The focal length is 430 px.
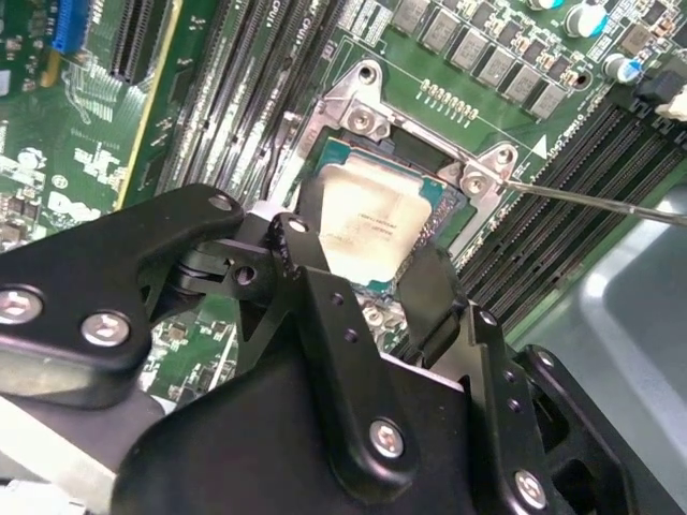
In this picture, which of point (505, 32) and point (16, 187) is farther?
point (16, 187)

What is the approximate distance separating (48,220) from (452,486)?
6.99 inches

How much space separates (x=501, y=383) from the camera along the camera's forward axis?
91 mm

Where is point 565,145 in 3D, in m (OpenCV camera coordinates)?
(0.079, -0.039, 0.150)

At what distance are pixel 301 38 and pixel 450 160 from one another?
2.55 inches

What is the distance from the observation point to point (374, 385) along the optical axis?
0.070 metres

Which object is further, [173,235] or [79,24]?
[79,24]

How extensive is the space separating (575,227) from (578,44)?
67 millimetres

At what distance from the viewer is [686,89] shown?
0.407 feet

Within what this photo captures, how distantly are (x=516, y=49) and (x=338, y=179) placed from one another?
0.070 metres

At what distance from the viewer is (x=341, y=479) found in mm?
60

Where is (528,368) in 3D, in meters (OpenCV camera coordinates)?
(0.049, 0.030, 0.111)

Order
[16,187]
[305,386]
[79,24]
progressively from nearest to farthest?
[305,386]
[79,24]
[16,187]

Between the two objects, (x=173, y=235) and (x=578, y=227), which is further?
(x=578, y=227)

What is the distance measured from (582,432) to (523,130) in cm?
9.9

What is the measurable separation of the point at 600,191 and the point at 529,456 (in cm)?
11.9

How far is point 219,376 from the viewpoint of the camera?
21.6cm

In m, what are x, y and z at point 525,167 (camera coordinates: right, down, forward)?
(0.067, -0.032, 0.154)

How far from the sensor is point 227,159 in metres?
0.153

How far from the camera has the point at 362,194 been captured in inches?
5.99

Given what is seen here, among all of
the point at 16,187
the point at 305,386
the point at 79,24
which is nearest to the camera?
the point at 305,386

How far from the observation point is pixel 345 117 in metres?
0.143

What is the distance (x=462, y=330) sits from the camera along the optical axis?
0.371ft
